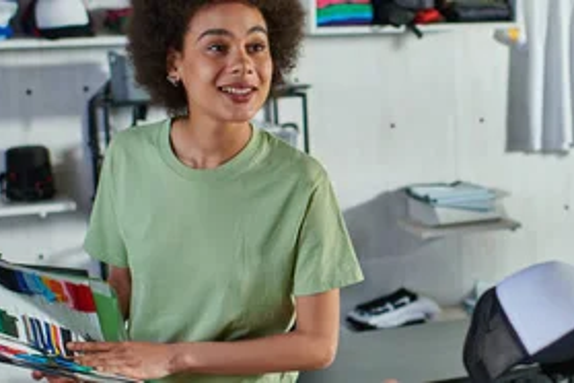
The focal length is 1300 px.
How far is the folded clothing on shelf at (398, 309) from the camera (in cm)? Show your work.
Edges: (345, 320), (439, 305)
Physical size ≈ 32.3 cm
Size in the image = √((439 − 345)² + (320 − 305)²) = 95 px
Distance from the camera = focal length × physical size / size in the image = 1300 × 32.3 / 95 = 442.0 cm
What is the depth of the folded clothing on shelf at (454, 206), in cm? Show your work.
Edges: (406, 201), (508, 195)
Physical size ≈ 34.3 cm
Size in the image = √((508 − 406)² + (201 − 195)²) = 102 px
Distance from the camera = focal length × physical size / size in the image = 1300 × 34.3 / 102 = 437.2 cm
